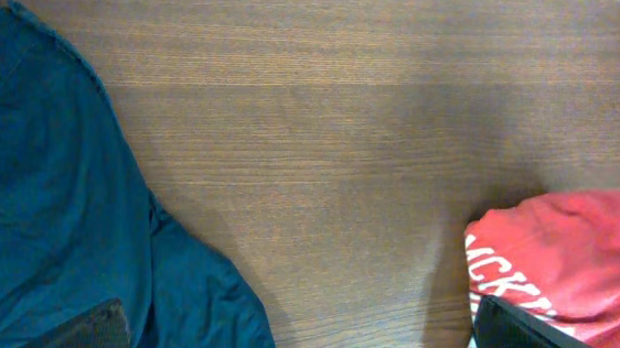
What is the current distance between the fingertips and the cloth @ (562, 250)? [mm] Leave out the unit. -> 341
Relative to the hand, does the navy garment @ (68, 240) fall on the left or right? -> left
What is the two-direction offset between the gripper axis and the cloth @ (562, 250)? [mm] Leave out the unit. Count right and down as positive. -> 243, 126
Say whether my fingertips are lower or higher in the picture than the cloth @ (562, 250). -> lower
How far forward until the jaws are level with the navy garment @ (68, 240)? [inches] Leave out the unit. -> 7.2
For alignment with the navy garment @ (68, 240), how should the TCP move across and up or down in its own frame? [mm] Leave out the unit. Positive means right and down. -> -202, 102
